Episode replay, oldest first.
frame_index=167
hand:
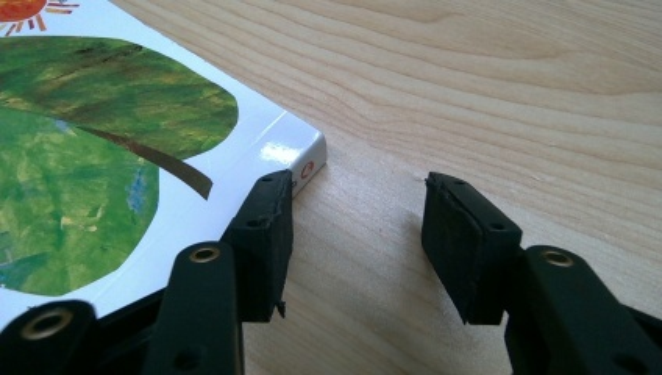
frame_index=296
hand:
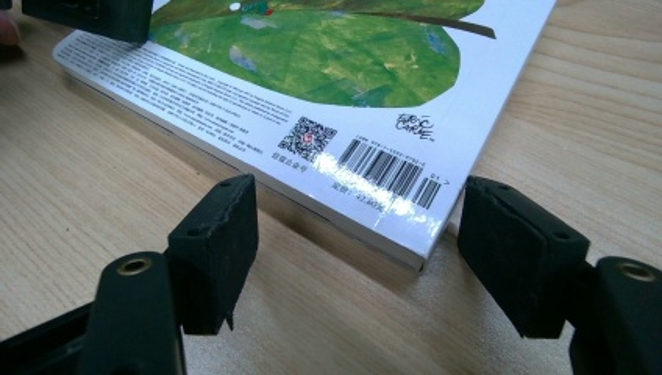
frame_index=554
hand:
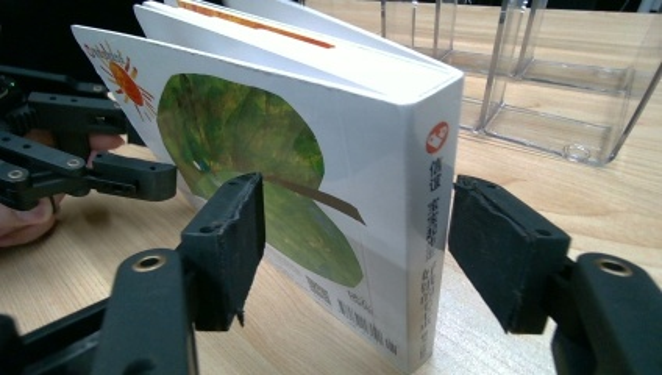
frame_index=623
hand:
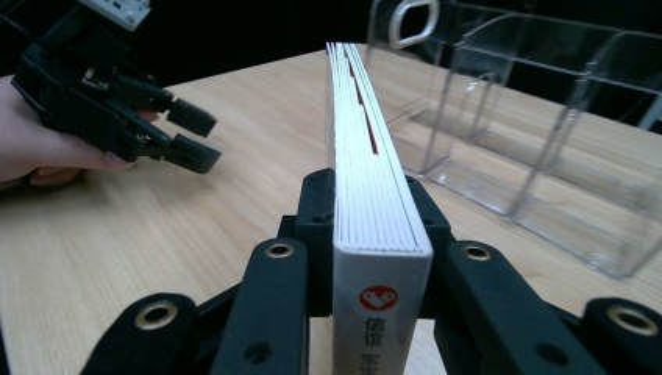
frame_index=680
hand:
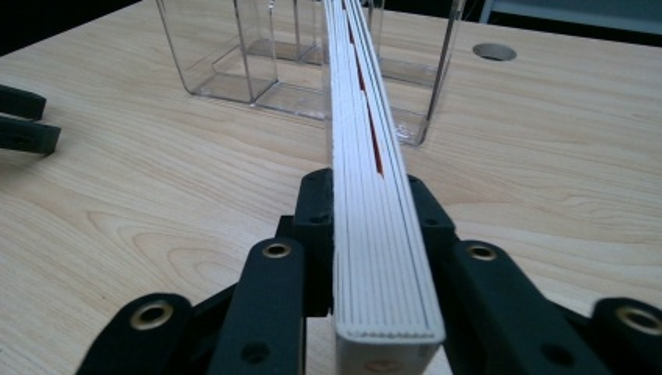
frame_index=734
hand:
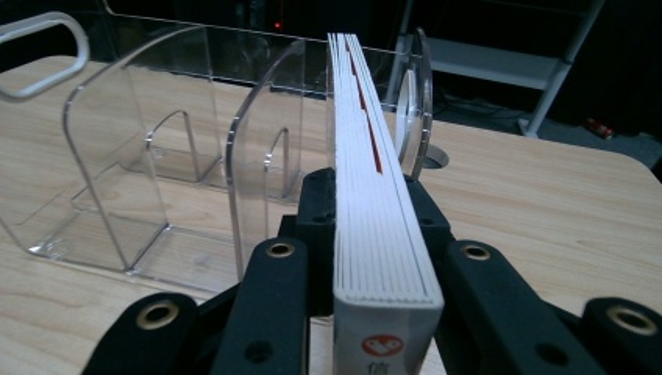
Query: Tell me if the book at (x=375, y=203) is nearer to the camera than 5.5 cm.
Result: nope
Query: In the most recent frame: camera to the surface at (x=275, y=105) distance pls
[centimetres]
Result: around 20.2 cm
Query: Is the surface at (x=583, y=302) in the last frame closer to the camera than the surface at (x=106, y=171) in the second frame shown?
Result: nope
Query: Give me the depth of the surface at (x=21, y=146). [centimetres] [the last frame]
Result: around 31.1 cm
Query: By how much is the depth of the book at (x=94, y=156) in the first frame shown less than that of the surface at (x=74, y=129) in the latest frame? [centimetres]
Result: 5.9 cm
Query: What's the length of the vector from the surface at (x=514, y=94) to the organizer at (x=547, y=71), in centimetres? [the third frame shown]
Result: around 5.4 cm
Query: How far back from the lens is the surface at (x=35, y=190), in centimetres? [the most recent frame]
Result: around 27.7 cm
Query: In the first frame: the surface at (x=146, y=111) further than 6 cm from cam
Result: yep
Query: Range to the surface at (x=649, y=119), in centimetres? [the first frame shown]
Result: around 12.8 cm
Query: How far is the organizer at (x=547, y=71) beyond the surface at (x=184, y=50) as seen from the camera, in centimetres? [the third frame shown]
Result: around 20.4 cm
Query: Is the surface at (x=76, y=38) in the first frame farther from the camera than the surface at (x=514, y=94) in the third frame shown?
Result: nope
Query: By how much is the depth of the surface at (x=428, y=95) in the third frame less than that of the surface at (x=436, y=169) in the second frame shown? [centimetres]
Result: 2.9 cm
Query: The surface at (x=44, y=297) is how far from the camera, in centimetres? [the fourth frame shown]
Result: around 20.3 cm
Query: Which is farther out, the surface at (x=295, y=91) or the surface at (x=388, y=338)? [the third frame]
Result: the surface at (x=388, y=338)
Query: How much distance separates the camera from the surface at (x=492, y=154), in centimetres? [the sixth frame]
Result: around 37.5 cm
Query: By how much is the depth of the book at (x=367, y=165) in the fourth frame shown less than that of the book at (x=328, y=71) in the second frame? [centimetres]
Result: 2.2 cm
